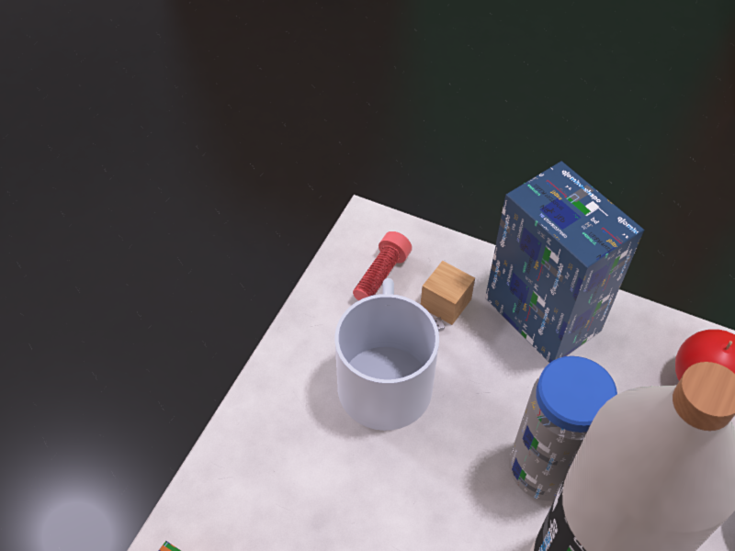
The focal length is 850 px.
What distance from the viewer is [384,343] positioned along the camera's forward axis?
780 mm

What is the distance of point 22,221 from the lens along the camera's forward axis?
77.24 inches

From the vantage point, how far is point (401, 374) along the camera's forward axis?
2.518ft

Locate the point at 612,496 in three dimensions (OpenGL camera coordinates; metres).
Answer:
(0.133, -0.120, -0.461)

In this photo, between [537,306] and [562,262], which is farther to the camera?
[537,306]

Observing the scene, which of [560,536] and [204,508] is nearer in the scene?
[560,536]

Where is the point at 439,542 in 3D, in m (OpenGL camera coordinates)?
(0.058, -0.215, -0.682)

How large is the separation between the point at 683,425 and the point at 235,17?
220.2 centimetres

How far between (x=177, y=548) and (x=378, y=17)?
1.996 meters

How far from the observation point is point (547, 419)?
0.607m

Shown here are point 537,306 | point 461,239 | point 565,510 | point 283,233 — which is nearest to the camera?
point 565,510

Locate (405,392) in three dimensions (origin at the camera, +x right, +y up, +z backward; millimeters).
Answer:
(31, -95, -689)

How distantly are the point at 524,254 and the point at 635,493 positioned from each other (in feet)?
0.988

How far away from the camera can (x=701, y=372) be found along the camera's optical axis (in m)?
0.419

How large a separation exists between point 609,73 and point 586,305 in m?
1.715

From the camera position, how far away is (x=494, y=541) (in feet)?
2.238

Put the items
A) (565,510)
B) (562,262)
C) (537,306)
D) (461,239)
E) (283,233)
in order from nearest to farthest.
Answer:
(565,510), (562,262), (537,306), (461,239), (283,233)

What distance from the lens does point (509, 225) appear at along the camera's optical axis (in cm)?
71.7

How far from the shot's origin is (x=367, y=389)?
686 mm

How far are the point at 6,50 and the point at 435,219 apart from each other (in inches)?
50.98

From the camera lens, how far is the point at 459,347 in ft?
2.588

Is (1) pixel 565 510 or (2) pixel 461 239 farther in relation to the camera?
(2) pixel 461 239

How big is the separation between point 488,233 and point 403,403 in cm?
128.0
